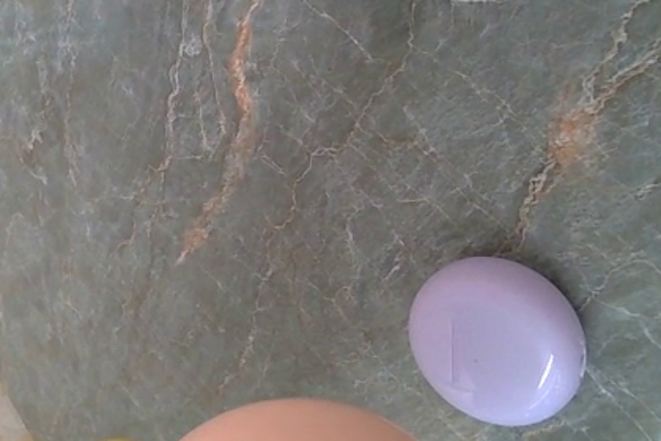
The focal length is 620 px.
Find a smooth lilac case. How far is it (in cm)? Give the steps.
Position in the image: (496, 333)
Edge pixels: (432, 276), (562, 406)
Apparent size = √((562 − 432)² + (406 − 276)²) = 184 px
Physical size ≈ 4.8 cm
Depth = focal length × physical size ÷ apparent size = 620 × 4.8 ÷ 184 = 16.2 cm
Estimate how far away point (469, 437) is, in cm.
20.7
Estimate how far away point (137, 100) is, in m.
0.257
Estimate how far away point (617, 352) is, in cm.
16.2
